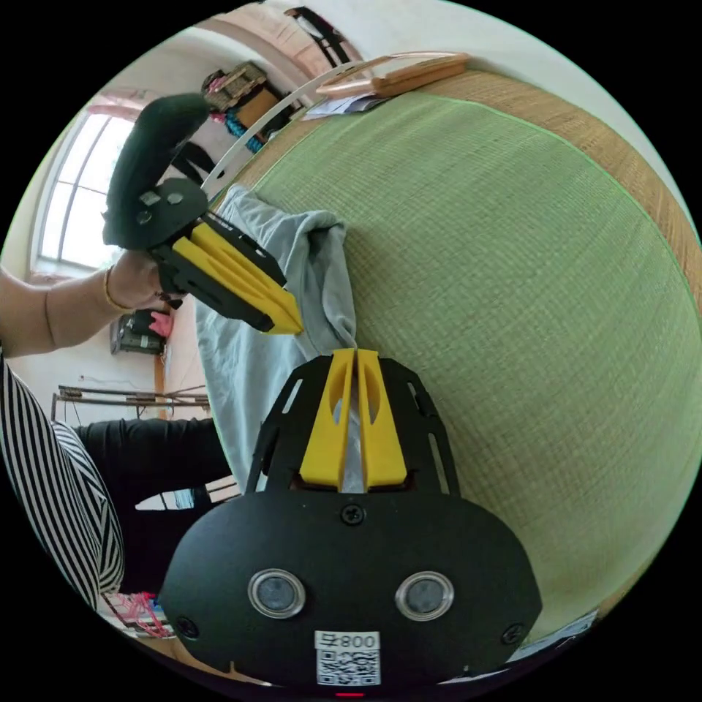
> Which has the larger depth value, point 197,444 or point 515,264?
Point 197,444.
> Need depth of point 500,429 from the camera.
~142 millimeters.
> How far is point 262,208 from where the picture was taken?
~300 millimeters.
> How far away does point 288,445 sit from the point where this was shot?
~67 millimeters.
